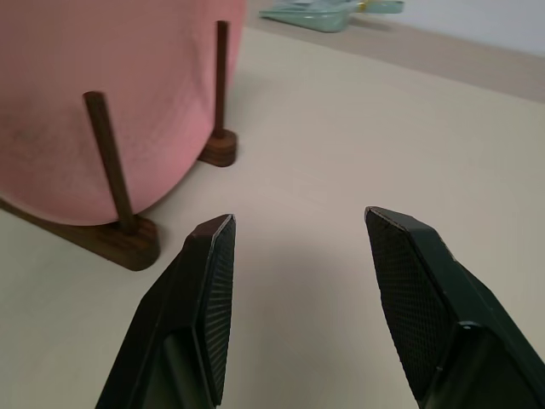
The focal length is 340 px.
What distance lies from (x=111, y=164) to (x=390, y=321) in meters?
0.124

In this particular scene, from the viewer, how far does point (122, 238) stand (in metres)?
0.175

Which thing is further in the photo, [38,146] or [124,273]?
[124,273]

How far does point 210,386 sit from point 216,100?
0.187 m

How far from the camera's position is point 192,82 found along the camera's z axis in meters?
0.222

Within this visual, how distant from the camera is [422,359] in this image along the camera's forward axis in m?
0.067

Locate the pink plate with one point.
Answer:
(153, 94)

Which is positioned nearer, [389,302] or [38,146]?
[389,302]

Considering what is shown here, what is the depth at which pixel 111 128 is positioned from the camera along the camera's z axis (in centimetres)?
13.3

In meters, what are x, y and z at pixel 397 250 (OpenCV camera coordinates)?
(0.030, 0.011, 0.078)

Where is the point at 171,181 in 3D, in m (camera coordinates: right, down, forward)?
(-0.061, -0.014, 0.212)

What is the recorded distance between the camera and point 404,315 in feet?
0.243

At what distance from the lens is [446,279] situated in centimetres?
6.3

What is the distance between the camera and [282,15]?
496mm

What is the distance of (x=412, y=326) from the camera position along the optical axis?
0.070 metres

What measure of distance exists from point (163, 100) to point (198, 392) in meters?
0.178

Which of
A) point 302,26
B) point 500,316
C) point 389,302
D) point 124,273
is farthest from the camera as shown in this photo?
point 302,26

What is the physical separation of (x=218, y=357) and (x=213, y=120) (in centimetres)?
19.2
